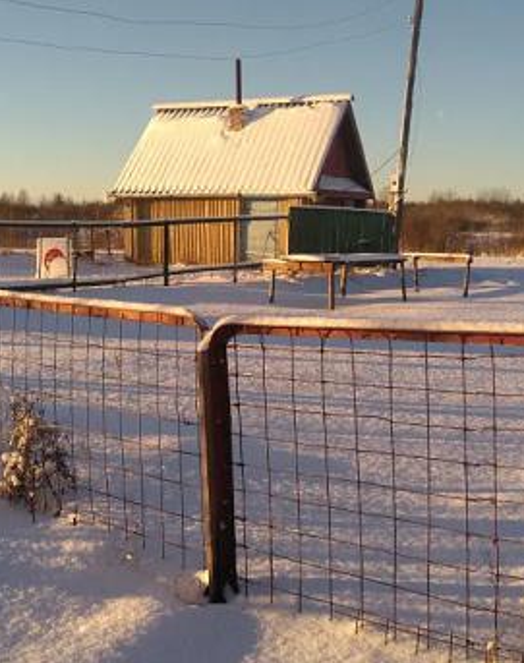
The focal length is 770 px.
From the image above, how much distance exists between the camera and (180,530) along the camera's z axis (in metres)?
3.74

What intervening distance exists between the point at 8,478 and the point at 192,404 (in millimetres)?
2304

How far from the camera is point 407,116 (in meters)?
23.7

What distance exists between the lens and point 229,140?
25.0 meters

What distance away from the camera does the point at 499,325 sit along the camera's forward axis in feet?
8.39

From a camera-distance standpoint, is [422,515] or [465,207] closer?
[422,515]

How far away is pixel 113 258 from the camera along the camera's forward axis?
27.3 meters

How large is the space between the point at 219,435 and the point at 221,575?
0.56m

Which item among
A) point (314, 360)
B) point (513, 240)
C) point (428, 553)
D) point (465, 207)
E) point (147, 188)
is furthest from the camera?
point (465, 207)

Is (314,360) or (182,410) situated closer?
(182,410)

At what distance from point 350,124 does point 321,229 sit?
817 centimetres

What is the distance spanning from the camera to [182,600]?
3114mm

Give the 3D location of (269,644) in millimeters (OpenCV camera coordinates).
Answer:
(24, 1118, 2824)

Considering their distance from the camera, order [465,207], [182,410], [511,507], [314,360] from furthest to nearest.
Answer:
[465,207], [314,360], [182,410], [511,507]

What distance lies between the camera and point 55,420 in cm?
479

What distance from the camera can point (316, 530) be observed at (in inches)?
151

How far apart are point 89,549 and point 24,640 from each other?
2.30ft

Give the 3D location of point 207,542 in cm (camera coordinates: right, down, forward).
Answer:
(-22, 84, 312)

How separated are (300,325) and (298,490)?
1.50m

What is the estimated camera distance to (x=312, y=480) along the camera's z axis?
4431 mm

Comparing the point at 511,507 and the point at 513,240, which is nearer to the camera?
the point at 511,507

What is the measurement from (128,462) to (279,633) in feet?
6.26

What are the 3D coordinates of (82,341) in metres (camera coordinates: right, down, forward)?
(-2.10, 0.11, 8.84)
